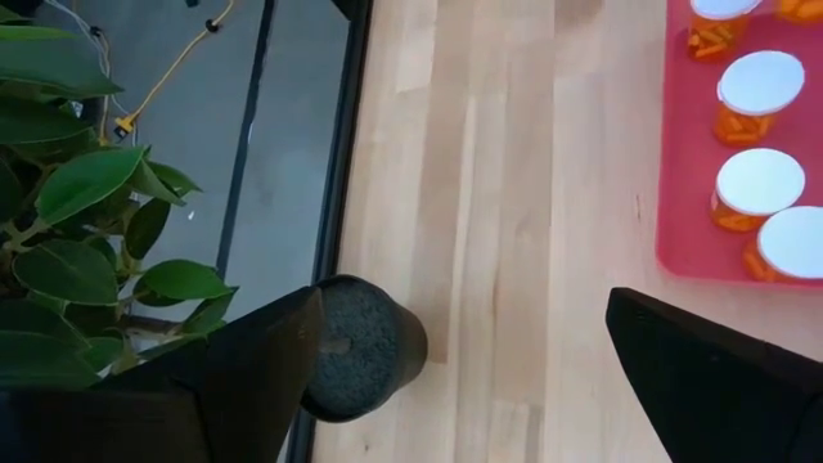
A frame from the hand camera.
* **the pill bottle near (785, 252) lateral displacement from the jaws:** 9 in to the right
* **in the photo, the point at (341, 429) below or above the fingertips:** below
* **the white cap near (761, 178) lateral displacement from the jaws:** 9 in to the right
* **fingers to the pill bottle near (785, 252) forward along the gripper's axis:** 6 in
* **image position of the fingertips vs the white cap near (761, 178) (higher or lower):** lower
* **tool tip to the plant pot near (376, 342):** 10 in
